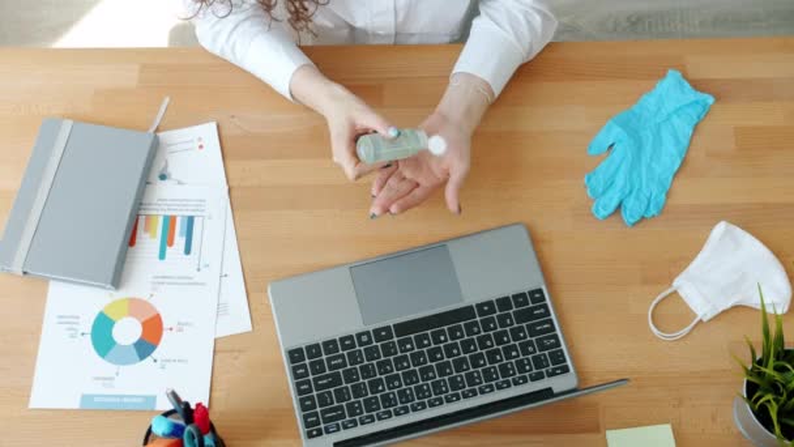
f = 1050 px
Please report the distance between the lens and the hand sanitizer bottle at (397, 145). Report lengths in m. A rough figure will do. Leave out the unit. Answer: 1.04
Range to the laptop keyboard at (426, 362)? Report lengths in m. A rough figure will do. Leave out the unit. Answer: 1.04
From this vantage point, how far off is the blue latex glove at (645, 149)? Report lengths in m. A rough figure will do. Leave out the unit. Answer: 1.14
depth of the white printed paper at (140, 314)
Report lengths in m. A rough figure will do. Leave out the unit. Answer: 1.06
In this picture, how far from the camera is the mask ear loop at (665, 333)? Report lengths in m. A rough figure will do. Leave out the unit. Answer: 1.06
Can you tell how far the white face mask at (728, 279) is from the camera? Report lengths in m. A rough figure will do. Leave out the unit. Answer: 1.07
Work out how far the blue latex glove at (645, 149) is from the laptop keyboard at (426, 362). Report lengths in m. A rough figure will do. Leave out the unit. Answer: 0.34
